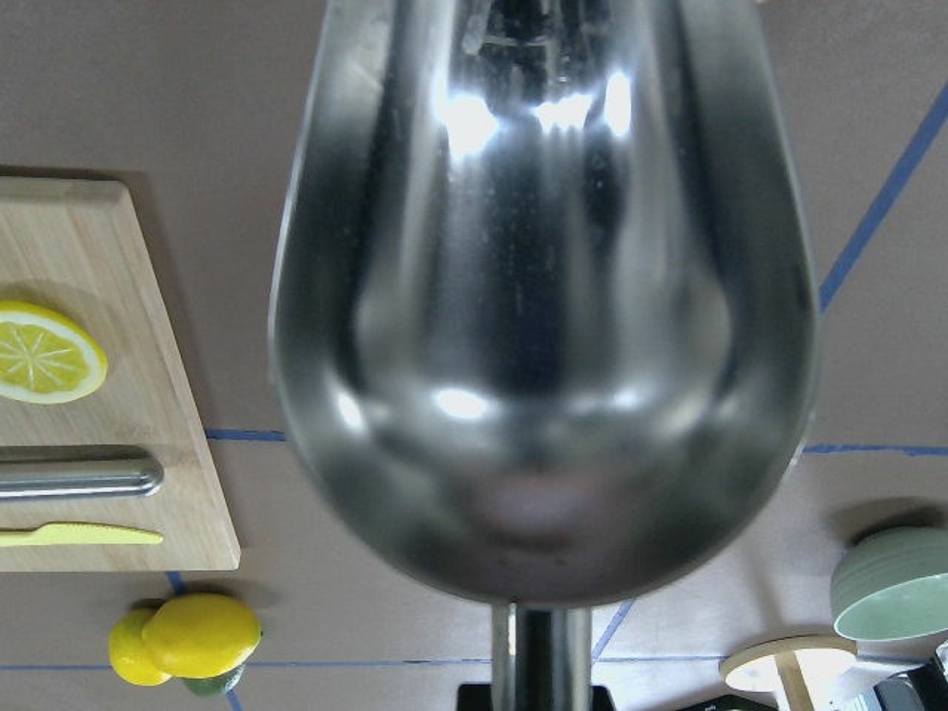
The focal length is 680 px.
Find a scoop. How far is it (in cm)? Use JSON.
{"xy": [544, 311], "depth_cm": 9.9}
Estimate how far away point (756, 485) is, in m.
0.11
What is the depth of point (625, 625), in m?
0.69
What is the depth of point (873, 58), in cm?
26.6
